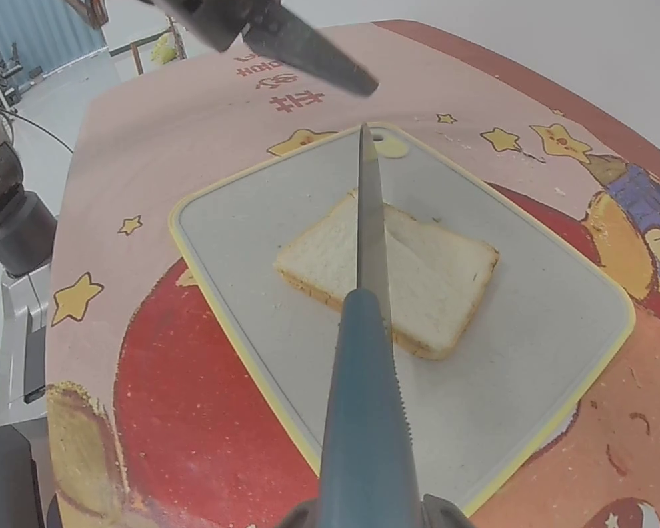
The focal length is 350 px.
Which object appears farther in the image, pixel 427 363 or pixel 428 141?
pixel 428 141

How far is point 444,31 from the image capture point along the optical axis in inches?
21.65

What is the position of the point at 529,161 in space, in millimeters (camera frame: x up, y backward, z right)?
(92, -261, 163)

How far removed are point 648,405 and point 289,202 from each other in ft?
0.803

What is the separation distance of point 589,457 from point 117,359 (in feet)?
0.791

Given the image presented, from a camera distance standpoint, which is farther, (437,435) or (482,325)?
(482,325)

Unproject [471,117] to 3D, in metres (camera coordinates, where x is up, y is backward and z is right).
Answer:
(0.147, -0.313, 0.132)

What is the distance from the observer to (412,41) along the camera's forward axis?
1.639ft

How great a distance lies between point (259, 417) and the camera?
0.470 ft

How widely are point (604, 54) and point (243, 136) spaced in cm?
42.4

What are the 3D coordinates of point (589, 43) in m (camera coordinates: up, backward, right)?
(0.292, -0.327, 0.304)

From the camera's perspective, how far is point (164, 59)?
10.336 ft

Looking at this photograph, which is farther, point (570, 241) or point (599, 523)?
point (570, 241)

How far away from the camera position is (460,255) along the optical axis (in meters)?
0.175

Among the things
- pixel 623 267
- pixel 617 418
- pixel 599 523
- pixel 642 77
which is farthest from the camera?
pixel 642 77

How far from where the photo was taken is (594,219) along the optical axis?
212 millimetres

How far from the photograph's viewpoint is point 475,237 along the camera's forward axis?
0.659 ft

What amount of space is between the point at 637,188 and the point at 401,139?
0.216 m

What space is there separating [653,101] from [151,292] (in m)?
0.514

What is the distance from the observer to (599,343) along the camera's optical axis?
0.145 m

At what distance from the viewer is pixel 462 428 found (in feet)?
0.417

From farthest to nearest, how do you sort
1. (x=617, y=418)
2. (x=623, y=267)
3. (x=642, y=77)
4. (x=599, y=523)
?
(x=642, y=77) → (x=623, y=267) → (x=617, y=418) → (x=599, y=523)

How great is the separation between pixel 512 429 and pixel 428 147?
0.223 meters
